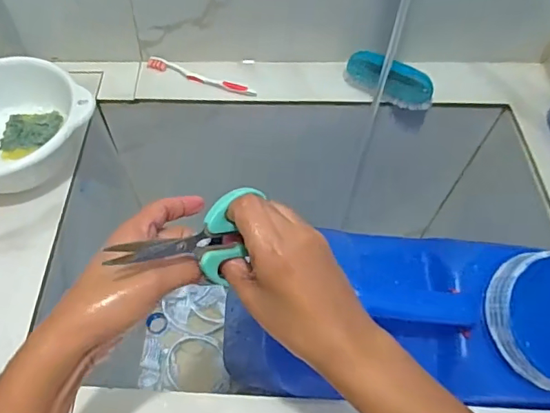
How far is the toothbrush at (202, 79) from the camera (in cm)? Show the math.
Edge pixels: (147, 61), (256, 93)
Actual size across the line of sight: about 17.0 cm
Size in pixels = sqrt((256 - 147)^2 + (93 - 61)^2) = 114 px
Focal length: about 490 px
Depth = focal length * actual size / size in pixels = 490 * 17.0 / 114 = 73.1 cm
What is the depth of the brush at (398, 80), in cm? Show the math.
Edge pixels: (346, 64), (432, 97)
Actual size across the line of sight: about 12.8 cm
Size in pixels = sqrt((432 - 346)^2 + (97 - 64)^2) = 92 px
Depth = focal length * actual size / size in pixels = 490 * 12.8 / 92 = 68.2 cm
